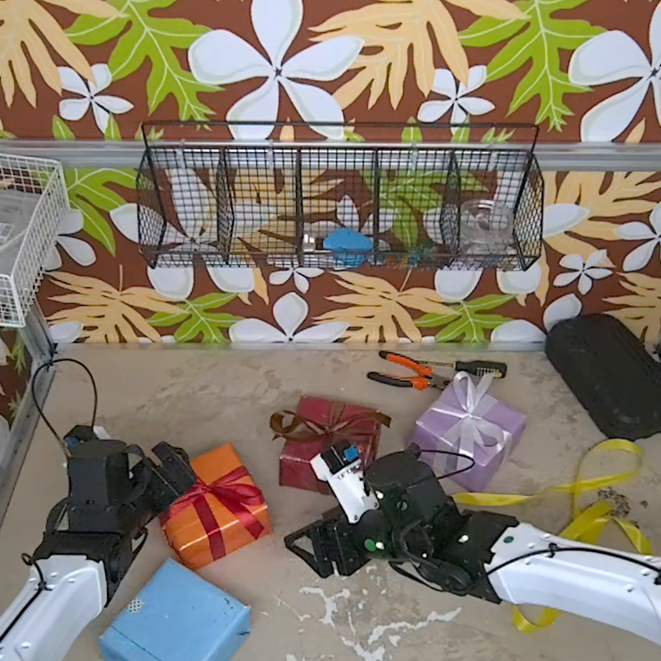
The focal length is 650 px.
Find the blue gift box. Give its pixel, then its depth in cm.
(176, 633), 82.3 cm
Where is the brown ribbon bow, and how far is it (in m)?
(285, 422), 1.021 m
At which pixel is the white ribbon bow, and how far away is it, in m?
(471, 398), 1.032 m
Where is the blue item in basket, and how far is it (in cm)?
(346, 244), 96.1 cm
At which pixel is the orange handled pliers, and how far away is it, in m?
(425, 378), 1.159 m
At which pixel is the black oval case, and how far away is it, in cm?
(604, 366), 113.2 cm
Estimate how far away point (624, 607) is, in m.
0.51
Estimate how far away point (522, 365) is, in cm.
121.0
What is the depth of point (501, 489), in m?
1.04
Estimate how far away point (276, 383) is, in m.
1.18
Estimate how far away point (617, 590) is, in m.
0.52
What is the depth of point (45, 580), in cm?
57.6
